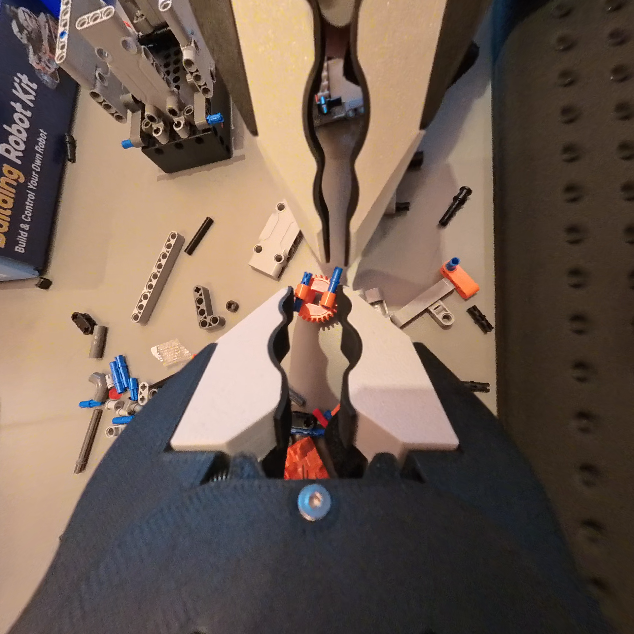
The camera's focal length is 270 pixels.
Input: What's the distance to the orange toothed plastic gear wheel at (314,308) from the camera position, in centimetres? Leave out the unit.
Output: 15.3
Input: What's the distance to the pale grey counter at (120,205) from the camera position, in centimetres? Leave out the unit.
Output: 21.8
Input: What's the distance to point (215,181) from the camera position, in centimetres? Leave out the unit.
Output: 20.2
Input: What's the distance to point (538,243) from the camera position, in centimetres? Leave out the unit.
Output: 13.3
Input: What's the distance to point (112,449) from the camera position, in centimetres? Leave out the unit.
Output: 6.1
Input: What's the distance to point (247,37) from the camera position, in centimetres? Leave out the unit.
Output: 8.5
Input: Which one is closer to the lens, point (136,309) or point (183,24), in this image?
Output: point (183,24)
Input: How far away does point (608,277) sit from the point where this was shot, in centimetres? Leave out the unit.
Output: 12.3
